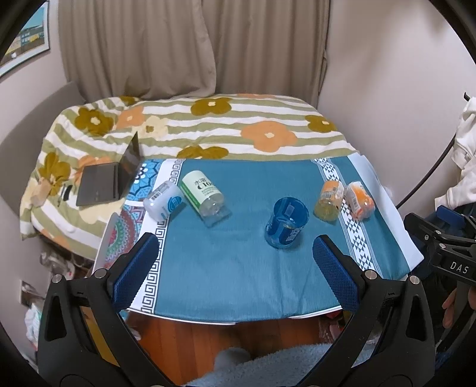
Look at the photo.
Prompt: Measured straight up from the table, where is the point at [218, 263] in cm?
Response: 0.0 centimetres

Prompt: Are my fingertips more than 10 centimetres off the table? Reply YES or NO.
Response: YES

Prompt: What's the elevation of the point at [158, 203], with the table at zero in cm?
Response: 5.4 centimetres

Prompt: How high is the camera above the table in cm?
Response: 33.4 centimetres

